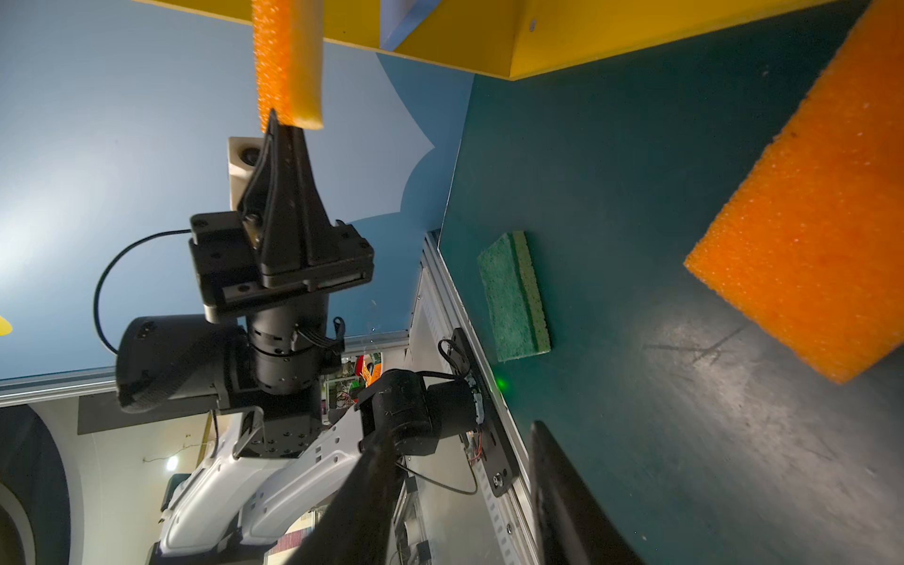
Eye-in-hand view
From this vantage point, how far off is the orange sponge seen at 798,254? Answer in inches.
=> 5.0 inches
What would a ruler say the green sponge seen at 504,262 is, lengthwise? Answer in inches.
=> 4.5 inches
